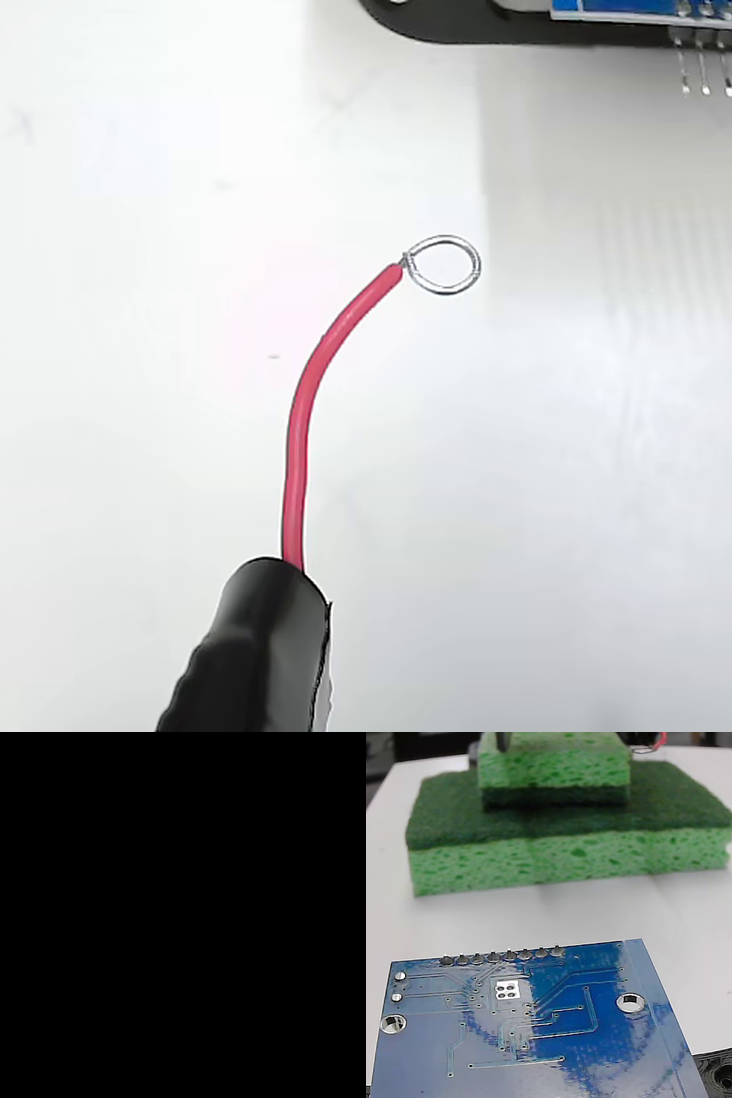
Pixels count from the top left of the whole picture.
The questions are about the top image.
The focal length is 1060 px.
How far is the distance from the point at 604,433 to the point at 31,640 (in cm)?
15.8

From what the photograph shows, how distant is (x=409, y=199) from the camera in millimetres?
289

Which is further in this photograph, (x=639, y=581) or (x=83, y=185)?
(x=83, y=185)

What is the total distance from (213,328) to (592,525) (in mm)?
112

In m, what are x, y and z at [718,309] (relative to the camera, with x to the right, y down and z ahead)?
(0.093, -0.015, 0.266)

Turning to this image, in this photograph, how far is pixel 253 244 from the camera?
28.9 centimetres

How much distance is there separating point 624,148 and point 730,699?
0.15m

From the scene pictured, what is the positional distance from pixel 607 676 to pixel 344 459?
85 millimetres

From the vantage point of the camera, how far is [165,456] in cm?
27.0

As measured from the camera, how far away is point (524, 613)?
0.801 ft

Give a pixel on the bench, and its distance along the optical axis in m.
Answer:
(77,229), 0.299 m

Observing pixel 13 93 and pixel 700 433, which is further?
pixel 13 93

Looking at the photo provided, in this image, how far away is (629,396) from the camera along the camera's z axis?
261 mm

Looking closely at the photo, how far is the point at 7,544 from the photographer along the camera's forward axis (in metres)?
0.27

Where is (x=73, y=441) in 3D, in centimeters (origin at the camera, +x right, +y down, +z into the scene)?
(-7.9, 2.0, 27.4)

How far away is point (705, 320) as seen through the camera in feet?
0.87

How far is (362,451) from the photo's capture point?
0.26 meters
